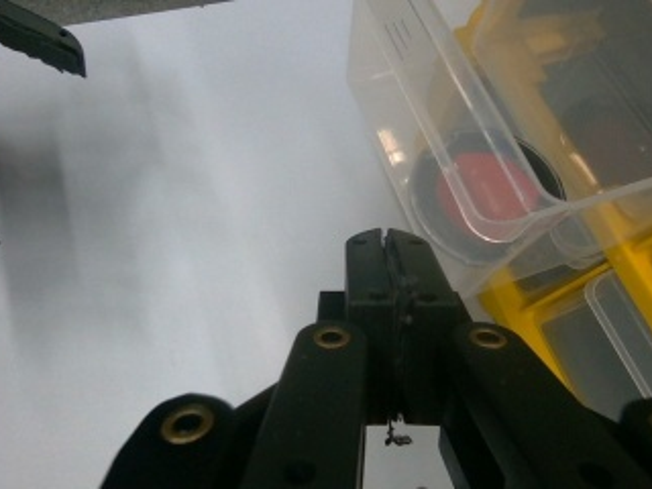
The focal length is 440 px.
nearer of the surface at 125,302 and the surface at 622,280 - the surface at 622,280
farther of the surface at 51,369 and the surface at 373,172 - the surface at 373,172
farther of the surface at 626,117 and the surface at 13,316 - the surface at 13,316
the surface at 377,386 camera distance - 8.3 cm
